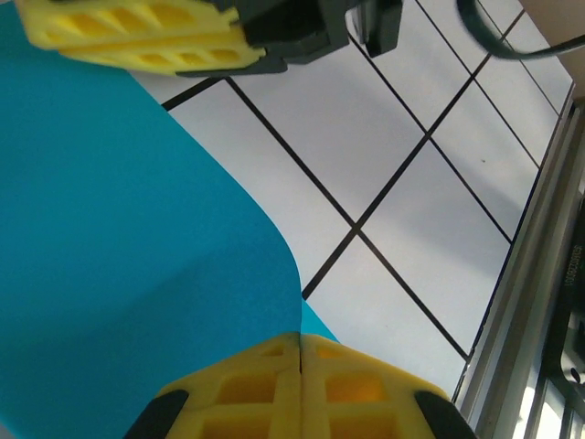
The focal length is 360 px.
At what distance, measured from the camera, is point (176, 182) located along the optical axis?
0.446 ft

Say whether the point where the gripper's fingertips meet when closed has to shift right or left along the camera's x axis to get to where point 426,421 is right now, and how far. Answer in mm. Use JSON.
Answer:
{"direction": "right", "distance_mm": 20}

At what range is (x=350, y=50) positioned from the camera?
0.23 meters

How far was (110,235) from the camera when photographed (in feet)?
0.40

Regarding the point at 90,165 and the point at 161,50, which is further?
the point at 90,165

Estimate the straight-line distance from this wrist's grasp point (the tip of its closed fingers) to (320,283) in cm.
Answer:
7.4

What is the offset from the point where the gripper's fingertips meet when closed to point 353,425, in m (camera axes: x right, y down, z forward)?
(0.009, -0.001, -0.035)

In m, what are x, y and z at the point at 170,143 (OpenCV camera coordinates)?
(-0.047, -0.030, 0.139)

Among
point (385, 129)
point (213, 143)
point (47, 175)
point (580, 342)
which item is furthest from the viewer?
point (580, 342)

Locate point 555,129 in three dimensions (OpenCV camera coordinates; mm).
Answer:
(261, -91, 353)

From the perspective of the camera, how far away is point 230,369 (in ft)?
0.24

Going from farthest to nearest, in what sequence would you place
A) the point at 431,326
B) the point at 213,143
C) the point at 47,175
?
the point at 431,326 > the point at 213,143 > the point at 47,175

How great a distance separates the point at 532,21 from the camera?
0.41 metres

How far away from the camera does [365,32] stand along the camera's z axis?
12.0cm

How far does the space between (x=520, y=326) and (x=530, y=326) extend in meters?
0.01

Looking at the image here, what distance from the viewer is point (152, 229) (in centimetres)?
12.8

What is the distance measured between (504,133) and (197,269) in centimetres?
28.3

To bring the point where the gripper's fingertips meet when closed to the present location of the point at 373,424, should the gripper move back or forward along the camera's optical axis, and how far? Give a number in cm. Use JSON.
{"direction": "back", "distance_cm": 3.5}

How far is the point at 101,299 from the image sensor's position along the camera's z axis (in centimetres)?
11.6

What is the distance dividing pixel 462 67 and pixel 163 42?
0.895ft

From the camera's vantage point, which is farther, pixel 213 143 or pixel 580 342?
pixel 580 342

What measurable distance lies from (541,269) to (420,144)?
13.5 cm

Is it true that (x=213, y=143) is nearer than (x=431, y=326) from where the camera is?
Yes

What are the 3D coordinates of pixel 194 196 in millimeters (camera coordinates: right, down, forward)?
(-36, -10, 137)

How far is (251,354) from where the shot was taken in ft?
0.26

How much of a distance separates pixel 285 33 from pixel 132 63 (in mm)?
54

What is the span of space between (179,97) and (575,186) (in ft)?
1.18
